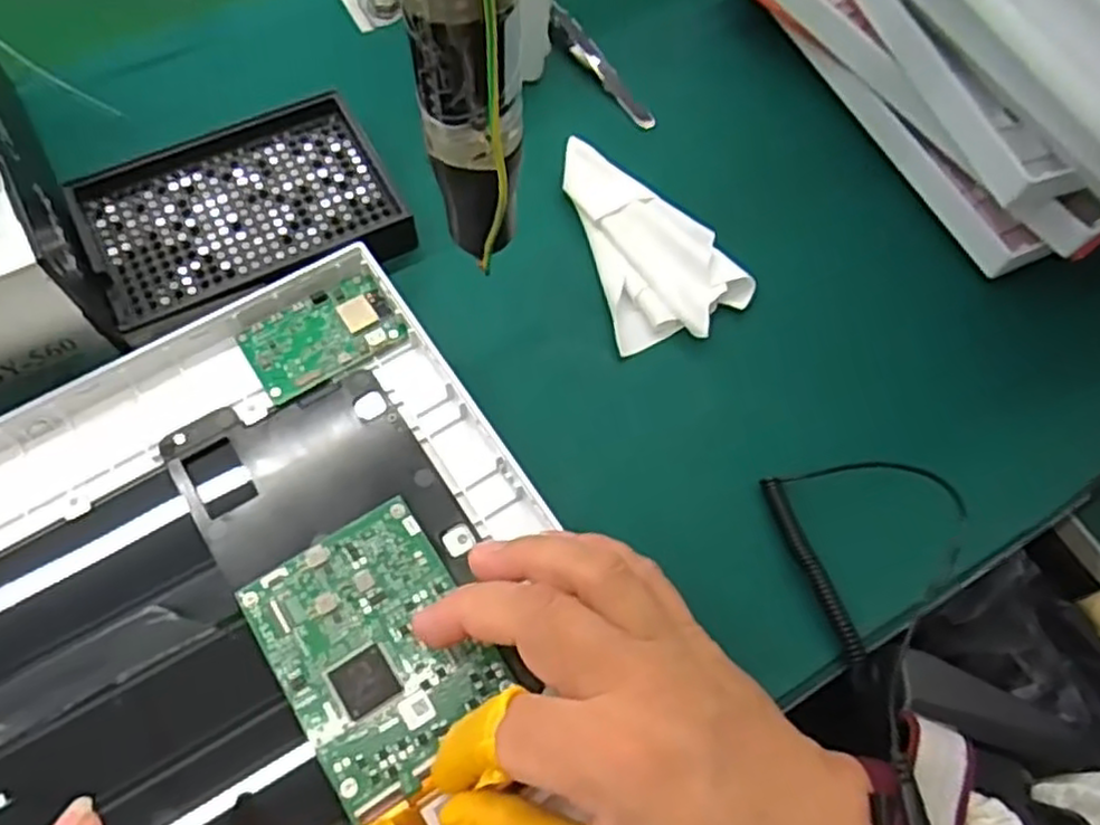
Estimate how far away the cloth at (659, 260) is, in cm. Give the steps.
Edge pixels: (573, 135), (646, 349)
Physical span ~ 11.0 cm
Span in pixels = sqrt((646 - 573)**2 + (349 - 135)**2) = 226 px
Focal length ~ 790 px
Distance = focal length * physical span / span in pixels = 790 * 11.0 / 226 = 38.5 cm
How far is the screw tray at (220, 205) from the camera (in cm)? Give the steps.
Edge pixels: (95, 266), (381, 169)
Physical span ~ 14.1 cm
Span in pixels = sqrt((381 - 95)**2 + (266 - 169)**2) = 302 px
Distance = focal length * physical span / span in pixels = 790 * 14.1 / 302 = 36.9 cm
